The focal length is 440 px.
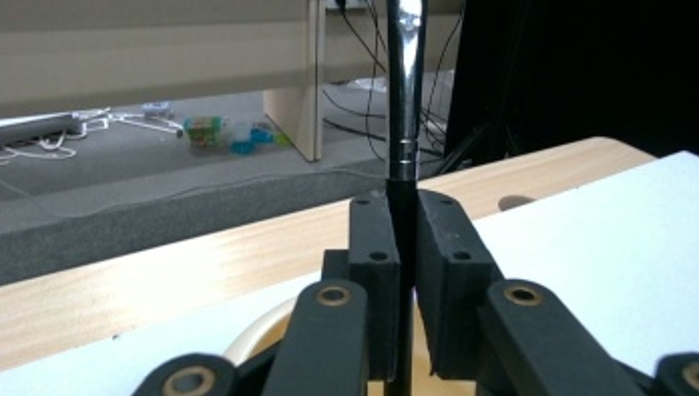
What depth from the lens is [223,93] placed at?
4.806 ft

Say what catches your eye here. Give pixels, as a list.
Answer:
- brush (404, 107)

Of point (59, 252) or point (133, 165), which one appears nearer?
point (59, 252)

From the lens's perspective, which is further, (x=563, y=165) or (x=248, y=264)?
(x=563, y=165)

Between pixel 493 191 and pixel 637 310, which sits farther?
pixel 493 191

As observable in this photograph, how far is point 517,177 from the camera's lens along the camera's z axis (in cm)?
45.5

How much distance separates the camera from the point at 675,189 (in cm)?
41.0

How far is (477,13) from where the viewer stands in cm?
119.0

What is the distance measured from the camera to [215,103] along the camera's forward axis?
7.232ft

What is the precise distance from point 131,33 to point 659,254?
1.371m

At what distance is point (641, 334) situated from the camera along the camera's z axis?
10.45 inches

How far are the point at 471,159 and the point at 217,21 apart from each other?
911 millimetres

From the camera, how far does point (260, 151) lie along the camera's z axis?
5.970ft

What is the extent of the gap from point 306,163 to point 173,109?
2.776 ft

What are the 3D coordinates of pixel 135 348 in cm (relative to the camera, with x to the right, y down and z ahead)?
(-12.0, 8.5, 24.8)

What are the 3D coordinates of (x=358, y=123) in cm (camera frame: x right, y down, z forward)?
(4.5, -35.1, 206.5)

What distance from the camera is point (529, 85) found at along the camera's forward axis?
1254mm

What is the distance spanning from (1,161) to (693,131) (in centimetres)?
218.8
